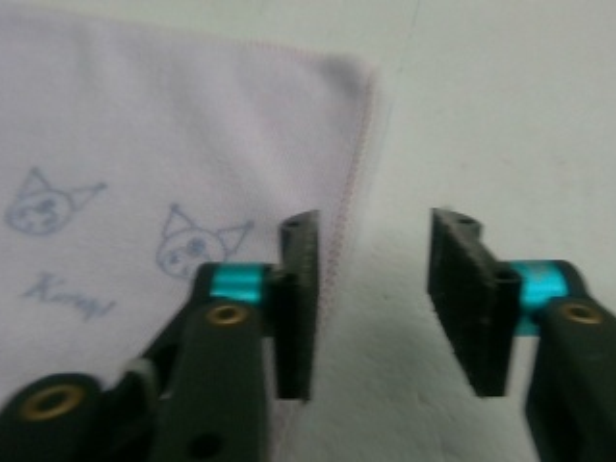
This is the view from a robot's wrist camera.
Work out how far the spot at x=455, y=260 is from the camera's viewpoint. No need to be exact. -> 8 centimetres, roughly.
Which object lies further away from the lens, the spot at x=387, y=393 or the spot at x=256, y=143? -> The spot at x=256, y=143 is the more distant one.
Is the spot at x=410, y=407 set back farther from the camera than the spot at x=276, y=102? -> No.
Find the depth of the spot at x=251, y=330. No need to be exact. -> I'd say 6 centimetres.
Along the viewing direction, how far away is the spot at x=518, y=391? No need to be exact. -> Estimated at 10 centimetres.
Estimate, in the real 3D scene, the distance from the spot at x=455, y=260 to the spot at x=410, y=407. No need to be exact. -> Roughly 4 centimetres.
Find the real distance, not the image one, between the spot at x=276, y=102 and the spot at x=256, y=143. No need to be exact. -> Straight line: 2 centimetres.
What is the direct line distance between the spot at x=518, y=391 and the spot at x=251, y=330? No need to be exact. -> roughly 7 centimetres
